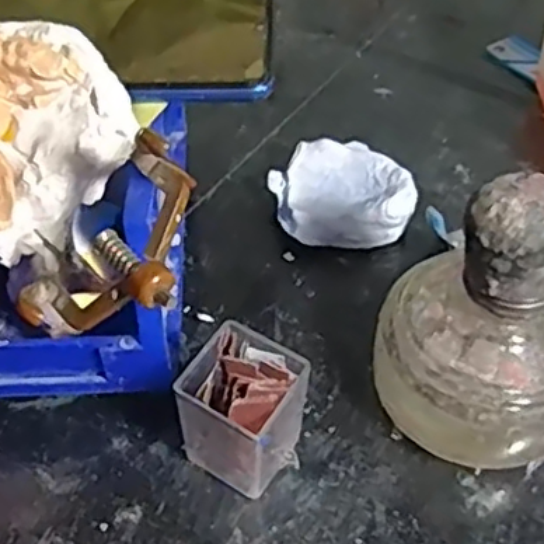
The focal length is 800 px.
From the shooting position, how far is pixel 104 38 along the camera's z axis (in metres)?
0.359

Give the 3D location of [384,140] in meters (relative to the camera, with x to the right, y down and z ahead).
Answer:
(0.056, -0.066, 0.408)

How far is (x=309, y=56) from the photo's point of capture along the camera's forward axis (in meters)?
0.450

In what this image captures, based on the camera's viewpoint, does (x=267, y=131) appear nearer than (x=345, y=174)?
No

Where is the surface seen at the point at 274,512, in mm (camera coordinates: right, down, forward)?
(0, 85, 283)

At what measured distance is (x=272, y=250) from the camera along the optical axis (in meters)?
0.364

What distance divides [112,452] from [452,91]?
0.883 feet

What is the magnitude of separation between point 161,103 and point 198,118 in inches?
5.00

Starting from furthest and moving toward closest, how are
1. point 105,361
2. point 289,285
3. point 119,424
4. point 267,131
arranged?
point 267,131
point 289,285
point 119,424
point 105,361

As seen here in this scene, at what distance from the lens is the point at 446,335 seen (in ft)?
0.897

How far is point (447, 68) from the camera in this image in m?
0.456

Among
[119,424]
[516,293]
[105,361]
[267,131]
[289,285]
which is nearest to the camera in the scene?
[516,293]

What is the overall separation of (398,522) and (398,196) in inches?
5.54

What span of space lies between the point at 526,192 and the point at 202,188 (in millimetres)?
185

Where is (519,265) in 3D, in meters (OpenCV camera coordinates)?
(0.072, -0.002, 0.242)

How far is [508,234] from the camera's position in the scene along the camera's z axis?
0.237 meters

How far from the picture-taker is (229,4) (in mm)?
347

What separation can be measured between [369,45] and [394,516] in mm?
279

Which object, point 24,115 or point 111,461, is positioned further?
point 111,461

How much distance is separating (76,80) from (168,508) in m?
0.153

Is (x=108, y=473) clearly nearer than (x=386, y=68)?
Yes

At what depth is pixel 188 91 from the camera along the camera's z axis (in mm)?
287

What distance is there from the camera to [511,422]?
0.266m
